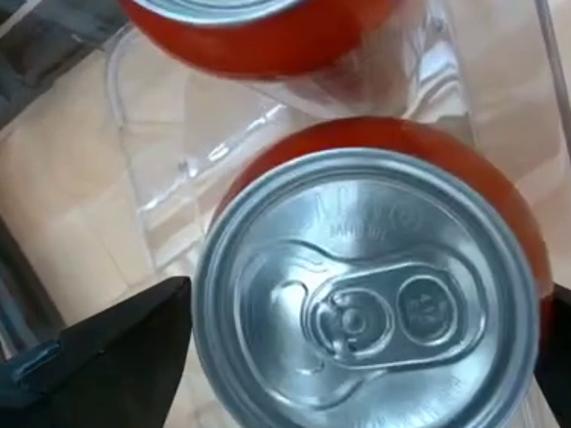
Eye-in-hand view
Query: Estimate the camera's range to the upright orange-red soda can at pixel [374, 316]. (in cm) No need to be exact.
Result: 8 cm
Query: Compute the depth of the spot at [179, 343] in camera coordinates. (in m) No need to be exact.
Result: 0.10 m
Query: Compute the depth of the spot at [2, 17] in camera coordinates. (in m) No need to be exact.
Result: 0.21 m
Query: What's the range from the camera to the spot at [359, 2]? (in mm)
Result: 84 mm
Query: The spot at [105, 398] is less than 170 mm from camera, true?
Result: yes
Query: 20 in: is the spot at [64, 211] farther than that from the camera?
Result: no
